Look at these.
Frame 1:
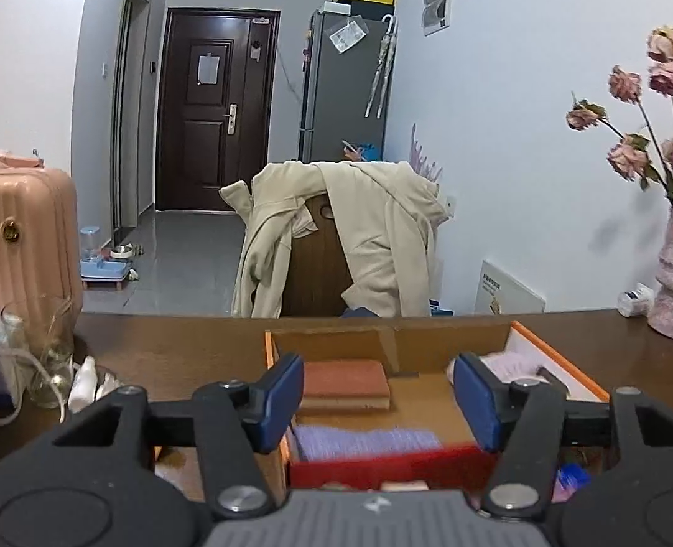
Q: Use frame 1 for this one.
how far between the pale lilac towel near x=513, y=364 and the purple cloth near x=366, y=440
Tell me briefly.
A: Around 0.24 m, point to point.
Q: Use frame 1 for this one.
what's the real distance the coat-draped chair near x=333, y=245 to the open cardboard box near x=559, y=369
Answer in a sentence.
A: They're about 0.82 m apart.
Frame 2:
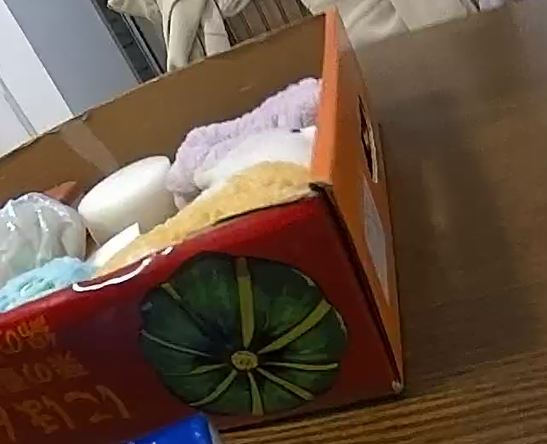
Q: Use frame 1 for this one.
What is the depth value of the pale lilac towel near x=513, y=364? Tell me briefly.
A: Estimated at 0.53 m.
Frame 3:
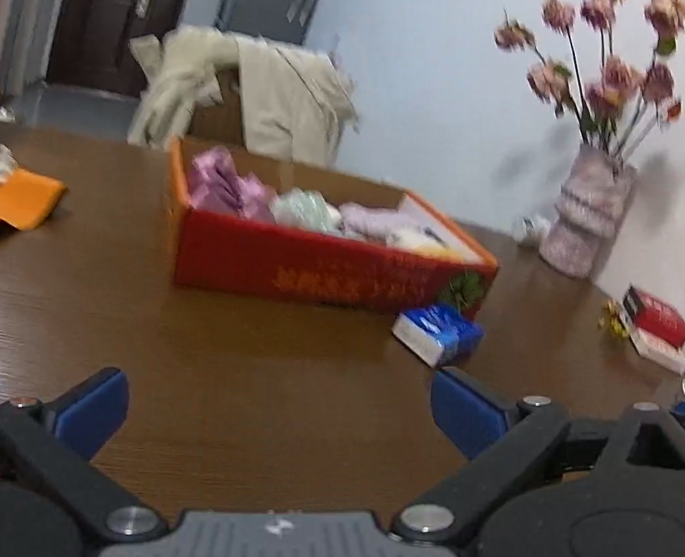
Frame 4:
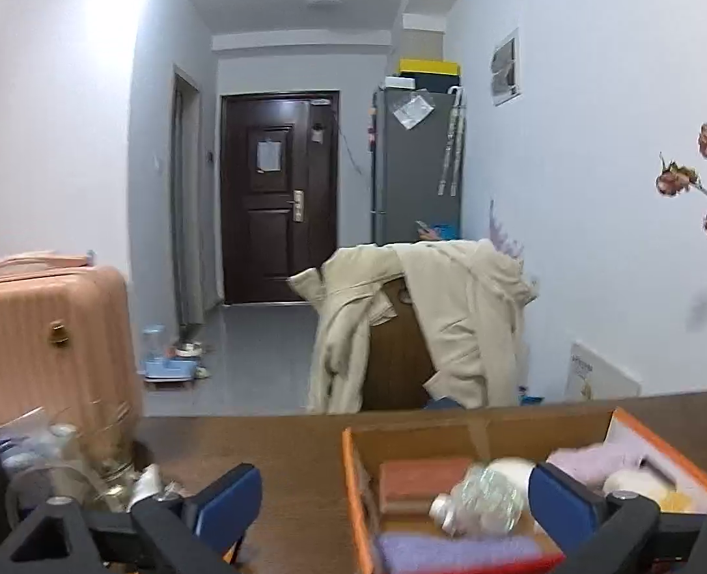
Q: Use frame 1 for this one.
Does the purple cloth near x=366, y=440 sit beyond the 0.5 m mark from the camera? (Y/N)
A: N.
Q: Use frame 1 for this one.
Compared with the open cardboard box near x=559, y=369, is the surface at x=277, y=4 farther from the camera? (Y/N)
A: Y.
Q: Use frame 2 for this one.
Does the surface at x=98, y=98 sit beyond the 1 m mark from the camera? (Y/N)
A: Y.
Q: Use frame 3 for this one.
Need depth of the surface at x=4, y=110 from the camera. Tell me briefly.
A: Approximately 2.62 m.
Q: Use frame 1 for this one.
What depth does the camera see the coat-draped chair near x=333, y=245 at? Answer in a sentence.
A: The camera is 1.25 m from the coat-draped chair near x=333, y=245.
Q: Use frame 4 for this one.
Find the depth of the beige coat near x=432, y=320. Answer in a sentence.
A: The beige coat near x=432, y=320 sits about 1.19 m away.
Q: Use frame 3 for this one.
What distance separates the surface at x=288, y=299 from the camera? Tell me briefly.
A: About 0.44 m from the camera.
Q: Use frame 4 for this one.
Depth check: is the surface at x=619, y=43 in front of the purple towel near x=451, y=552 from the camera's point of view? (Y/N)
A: N.
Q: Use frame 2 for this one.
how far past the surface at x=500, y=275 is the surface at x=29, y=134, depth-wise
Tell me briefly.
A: Roughly 2.64 m.
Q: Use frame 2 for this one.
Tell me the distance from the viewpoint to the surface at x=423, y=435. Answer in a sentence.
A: I'd say 0.17 m.
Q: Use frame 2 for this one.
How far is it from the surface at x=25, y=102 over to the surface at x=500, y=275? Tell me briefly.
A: Somewhere around 2.90 m.
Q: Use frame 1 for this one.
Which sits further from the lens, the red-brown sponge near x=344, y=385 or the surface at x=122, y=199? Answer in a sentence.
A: The farther one is the surface at x=122, y=199.
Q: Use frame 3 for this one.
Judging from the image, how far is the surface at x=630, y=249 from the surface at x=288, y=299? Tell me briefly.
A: Somewhere around 0.75 m.
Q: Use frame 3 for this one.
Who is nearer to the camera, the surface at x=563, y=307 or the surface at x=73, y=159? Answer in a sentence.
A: The surface at x=73, y=159 is nearer.
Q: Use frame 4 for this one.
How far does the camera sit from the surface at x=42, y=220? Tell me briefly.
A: Roughly 2.48 m from the viewpoint.
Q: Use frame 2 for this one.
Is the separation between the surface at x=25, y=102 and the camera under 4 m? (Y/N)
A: Y.
